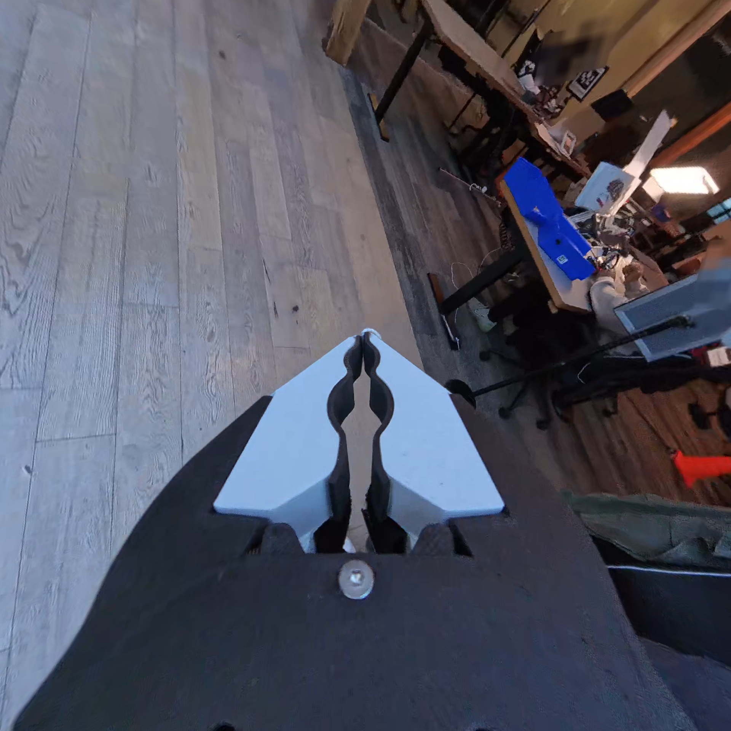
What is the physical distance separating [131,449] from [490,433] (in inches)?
44.20

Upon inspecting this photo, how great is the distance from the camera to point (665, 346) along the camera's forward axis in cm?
111.2

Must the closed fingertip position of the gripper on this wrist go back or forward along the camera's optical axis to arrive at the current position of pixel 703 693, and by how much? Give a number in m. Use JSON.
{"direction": "forward", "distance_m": 0.135}

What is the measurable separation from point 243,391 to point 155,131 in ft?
4.210

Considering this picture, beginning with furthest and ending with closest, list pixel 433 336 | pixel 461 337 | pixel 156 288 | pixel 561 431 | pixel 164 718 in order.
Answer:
pixel 561 431 > pixel 461 337 > pixel 433 336 > pixel 156 288 > pixel 164 718

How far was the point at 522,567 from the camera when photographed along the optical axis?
5.5 centimetres

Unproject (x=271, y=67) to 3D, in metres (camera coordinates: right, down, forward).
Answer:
(-0.640, -2.035, 2.093)

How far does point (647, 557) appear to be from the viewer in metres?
0.796

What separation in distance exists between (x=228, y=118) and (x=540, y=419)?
8.731 ft

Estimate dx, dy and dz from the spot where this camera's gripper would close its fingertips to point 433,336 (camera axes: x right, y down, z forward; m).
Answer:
(0.418, -0.161, 1.721)

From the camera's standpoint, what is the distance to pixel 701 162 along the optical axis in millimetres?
4994

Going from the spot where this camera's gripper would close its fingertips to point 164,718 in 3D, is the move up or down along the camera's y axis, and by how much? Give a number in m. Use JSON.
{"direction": "down", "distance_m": 0.058}

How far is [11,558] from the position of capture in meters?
0.717

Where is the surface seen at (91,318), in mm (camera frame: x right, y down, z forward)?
(-878, -151, 982)

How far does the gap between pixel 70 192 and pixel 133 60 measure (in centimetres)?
94.0

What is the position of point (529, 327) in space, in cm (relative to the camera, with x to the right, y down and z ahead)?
(111.8, -26.1, 209.2)

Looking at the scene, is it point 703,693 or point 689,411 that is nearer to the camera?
point 703,693

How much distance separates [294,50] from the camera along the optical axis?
2344mm

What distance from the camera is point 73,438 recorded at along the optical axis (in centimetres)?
85.1

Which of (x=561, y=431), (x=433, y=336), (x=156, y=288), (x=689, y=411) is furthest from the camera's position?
(x=689, y=411)

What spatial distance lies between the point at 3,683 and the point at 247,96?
101.12 inches

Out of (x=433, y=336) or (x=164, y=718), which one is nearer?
(x=164, y=718)

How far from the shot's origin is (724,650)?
2.170ft

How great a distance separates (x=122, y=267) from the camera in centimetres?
109.0

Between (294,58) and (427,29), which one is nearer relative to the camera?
(427,29)

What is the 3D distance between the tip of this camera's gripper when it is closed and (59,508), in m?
1.079

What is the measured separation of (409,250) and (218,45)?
1689 mm
